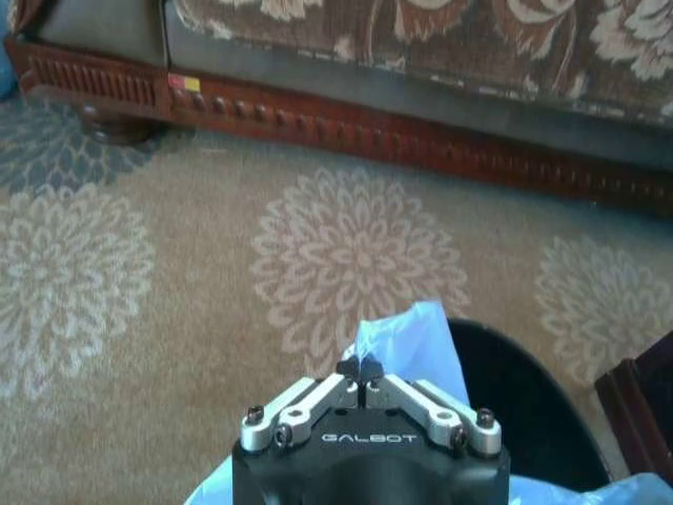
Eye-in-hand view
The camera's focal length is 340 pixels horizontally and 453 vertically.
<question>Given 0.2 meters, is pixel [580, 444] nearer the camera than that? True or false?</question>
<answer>false</answer>
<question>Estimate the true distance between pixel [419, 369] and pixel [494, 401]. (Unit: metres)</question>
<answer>The distance is about 0.208 meters.</answer>
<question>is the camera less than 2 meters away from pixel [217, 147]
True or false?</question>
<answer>true</answer>
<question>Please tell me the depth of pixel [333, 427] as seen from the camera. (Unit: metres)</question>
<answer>Looks like 0.133 meters.</answer>
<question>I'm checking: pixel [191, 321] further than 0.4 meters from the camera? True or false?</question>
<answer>true</answer>
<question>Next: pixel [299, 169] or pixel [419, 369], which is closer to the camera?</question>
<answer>Pixel [419, 369], it seems.</answer>
